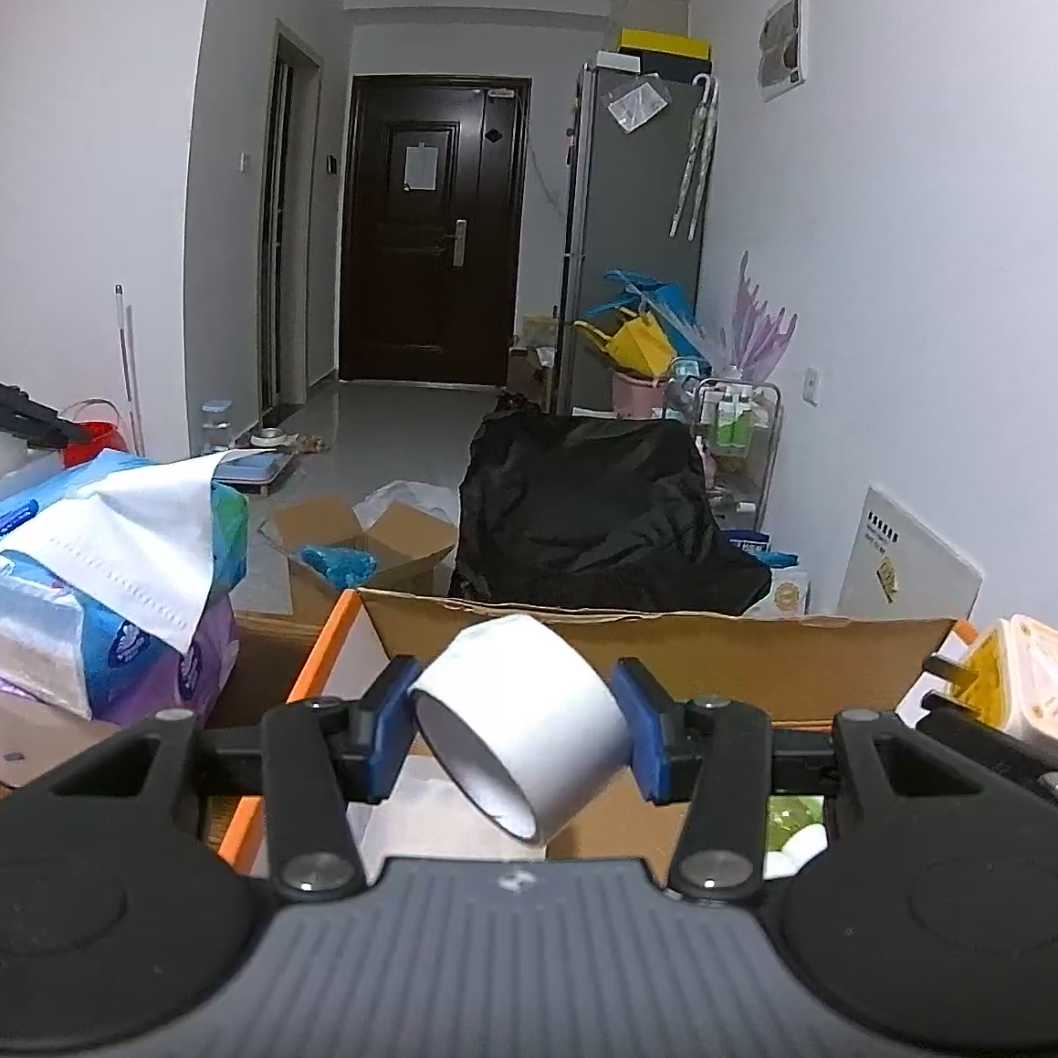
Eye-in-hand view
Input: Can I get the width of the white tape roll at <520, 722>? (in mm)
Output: I'd put it at 40 mm.
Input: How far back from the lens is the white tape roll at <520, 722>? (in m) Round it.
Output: About 0.11 m.
